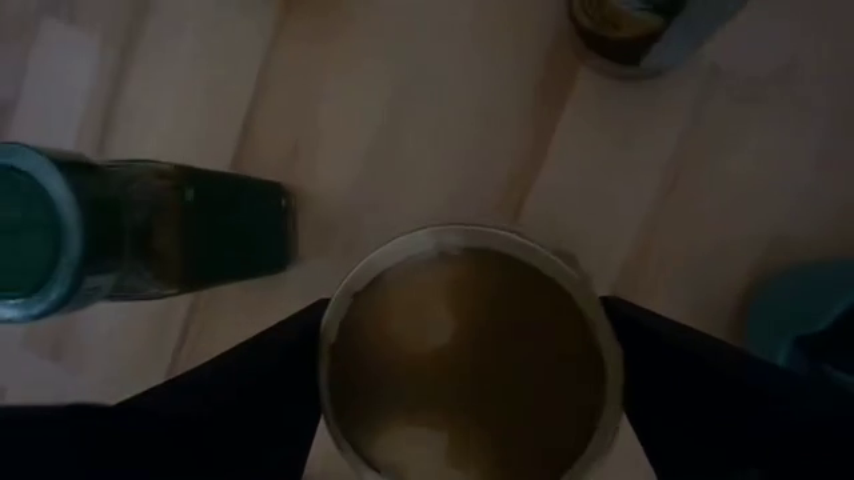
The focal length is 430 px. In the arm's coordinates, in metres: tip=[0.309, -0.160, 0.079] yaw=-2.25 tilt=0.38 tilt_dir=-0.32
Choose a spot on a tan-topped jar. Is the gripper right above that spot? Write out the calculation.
Tan-topped jar: at (466, 354)
Spot straight below the gripper: (469, 319)
Offset right in the picture ≈ 0.000 m
Offset up in the picture ≈ -0.004 m
Picture right, in the arm's axes = (cos(yaw), sin(yaw)) = (cos(-2.25), sin(-2.25)) = (-0.628, -0.778)
Picture up, in the arm's axes = (-sin(yaw), cos(yaw)) = (0.778, -0.628)
Move = offset right · picture right + offset up · picture up = 0.000 · (-0.628, -0.778) + (-0.004) · (0.778, -0.628) = (-0.003, 0.003) m
Target = tip + move = (0.309, -0.160) + (-0.003, 0.003) = (0.306, -0.157) m
Distance to move = √((-0.003)² + 0.003²) = 0.004 m
Lined up (within 0.02 m)? 0.004 < 0.02, so yes
